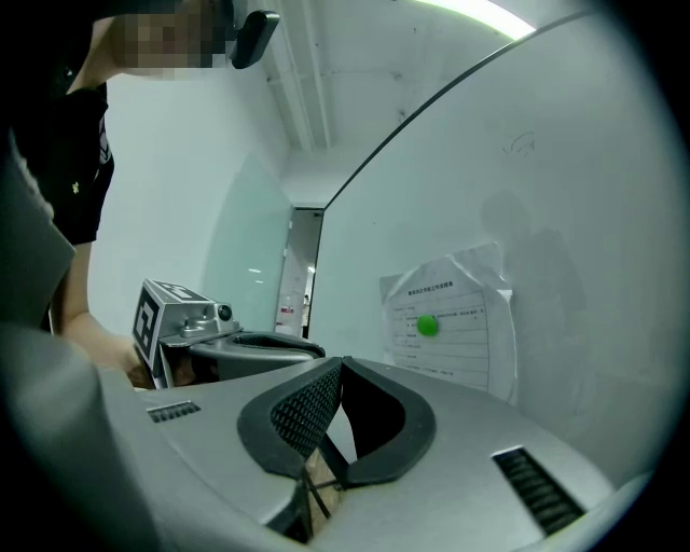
Estimate the true distance between the sheet seen at [450, 323] and the spot at pixel [426, 353]. Measure in centimeters. No need to be exact. Spell it out.
Answer: five centimetres
Would the spot at pixel [426, 353] be more than 9.4 centimetres from the camera in this shot? Answer yes or no.
Answer: yes
Tell me the distance from the viewpoint to the sheet seen at [450, 323]. Measure in centimeters. No need to be exact. Spell it out.
Answer: eighteen centimetres
Measured from the camera, is the spot at pixel [390, 225] farther than the spot at pixel [276, 210]? Answer yes or no.
Answer: no
